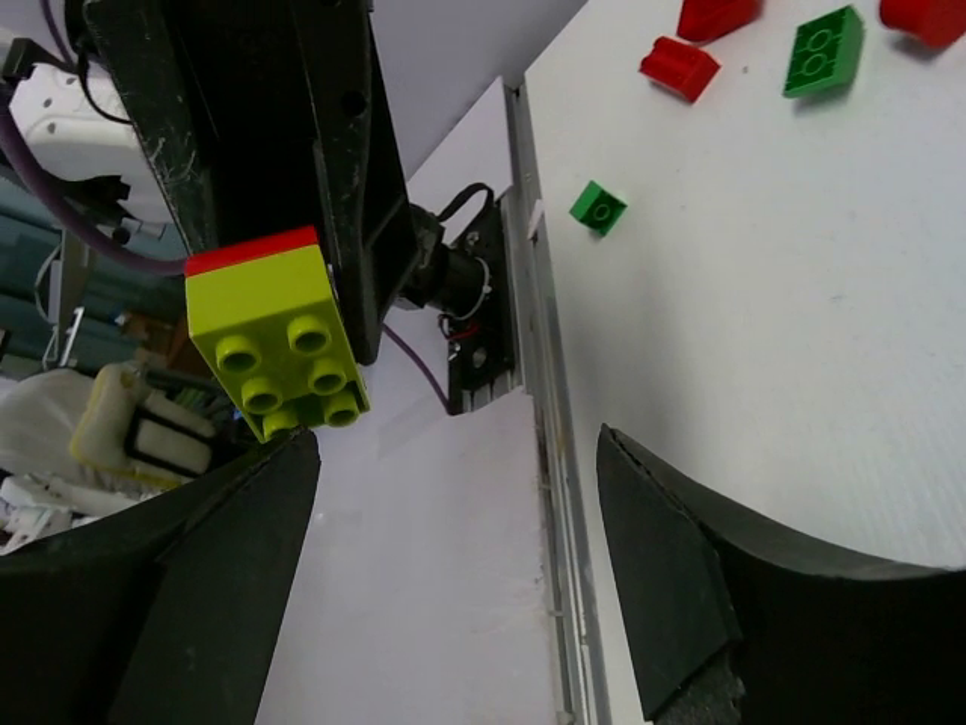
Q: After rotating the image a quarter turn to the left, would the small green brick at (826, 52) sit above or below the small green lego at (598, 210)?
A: above
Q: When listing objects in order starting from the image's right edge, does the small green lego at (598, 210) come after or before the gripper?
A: before
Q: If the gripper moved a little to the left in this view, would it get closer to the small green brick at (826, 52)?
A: no
